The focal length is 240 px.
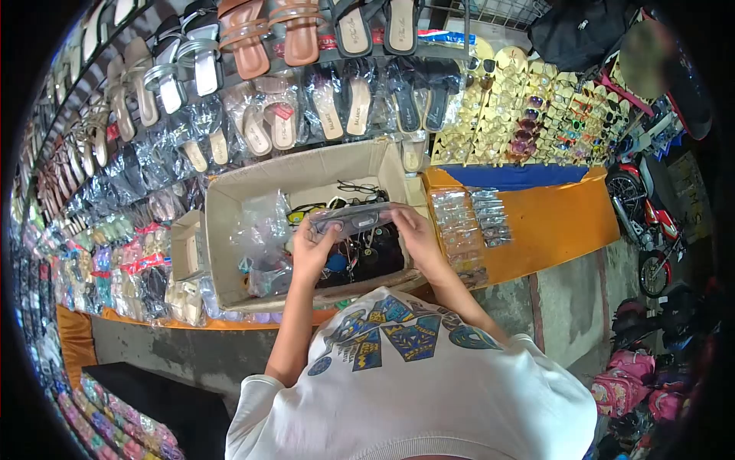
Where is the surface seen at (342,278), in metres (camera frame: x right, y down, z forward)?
(-0.083, 0.120, 0.667)

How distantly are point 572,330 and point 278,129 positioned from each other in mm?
2301

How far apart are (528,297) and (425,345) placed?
1.765m

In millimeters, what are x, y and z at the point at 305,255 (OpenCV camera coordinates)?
(-122, 36, 426)

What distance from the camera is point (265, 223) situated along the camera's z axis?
61.7cm

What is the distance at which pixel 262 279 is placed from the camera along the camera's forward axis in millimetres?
593

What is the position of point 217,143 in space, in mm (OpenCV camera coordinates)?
(-408, -245, 493)

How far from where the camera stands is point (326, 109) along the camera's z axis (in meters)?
0.489

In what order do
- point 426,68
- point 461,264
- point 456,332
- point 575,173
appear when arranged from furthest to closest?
point 575,173 → point 461,264 → point 426,68 → point 456,332

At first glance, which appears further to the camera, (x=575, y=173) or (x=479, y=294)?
(x=479, y=294)

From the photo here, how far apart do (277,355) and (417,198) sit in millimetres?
659

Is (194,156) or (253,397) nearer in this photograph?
(253,397)

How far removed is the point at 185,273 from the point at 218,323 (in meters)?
0.242

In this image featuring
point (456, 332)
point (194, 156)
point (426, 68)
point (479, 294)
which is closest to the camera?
point (456, 332)

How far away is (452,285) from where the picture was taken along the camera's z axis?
40.8 cm

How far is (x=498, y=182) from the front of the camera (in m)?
1.001

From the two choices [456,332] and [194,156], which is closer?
[456,332]

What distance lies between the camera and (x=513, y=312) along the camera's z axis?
4.852ft

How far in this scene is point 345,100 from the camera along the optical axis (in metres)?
0.476

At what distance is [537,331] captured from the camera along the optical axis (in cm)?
139.0

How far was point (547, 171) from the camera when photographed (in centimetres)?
97.2

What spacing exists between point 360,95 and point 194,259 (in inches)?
31.75

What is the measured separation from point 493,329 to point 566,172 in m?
1.154
